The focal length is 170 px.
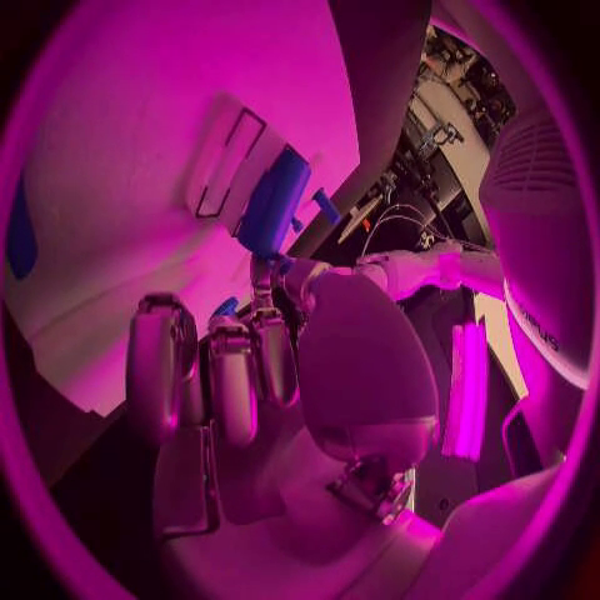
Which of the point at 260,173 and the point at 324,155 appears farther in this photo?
the point at 324,155

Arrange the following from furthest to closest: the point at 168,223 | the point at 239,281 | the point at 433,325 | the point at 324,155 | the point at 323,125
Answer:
the point at 433,325 > the point at 239,281 > the point at 324,155 > the point at 323,125 > the point at 168,223

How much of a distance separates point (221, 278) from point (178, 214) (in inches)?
4.75

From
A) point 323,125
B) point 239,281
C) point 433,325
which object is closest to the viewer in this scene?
point 323,125

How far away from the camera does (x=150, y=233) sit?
7.4cm

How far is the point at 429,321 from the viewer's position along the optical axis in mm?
2181

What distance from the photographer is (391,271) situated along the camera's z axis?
15.97 inches

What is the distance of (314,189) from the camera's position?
0.678 ft

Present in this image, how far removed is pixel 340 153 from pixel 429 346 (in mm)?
2814

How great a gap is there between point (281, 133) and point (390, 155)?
0.506 meters

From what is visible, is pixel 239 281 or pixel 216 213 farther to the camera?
pixel 239 281

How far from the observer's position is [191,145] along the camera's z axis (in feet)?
0.197

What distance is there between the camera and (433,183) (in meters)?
0.467

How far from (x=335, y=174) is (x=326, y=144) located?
0.287 feet

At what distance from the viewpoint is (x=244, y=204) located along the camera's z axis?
0.344 feet

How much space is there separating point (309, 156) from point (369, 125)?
120mm

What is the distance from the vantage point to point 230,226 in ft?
0.364

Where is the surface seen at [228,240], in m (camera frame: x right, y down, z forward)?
(-0.066, -0.047, 0.152)

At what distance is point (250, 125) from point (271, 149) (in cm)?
2.3

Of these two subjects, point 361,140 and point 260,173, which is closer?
point 260,173

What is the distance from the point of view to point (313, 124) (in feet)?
0.354

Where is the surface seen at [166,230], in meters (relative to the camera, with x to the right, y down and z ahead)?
(-0.081, -0.035, 0.084)

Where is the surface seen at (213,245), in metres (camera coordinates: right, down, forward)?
(-0.075, -0.040, 0.138)
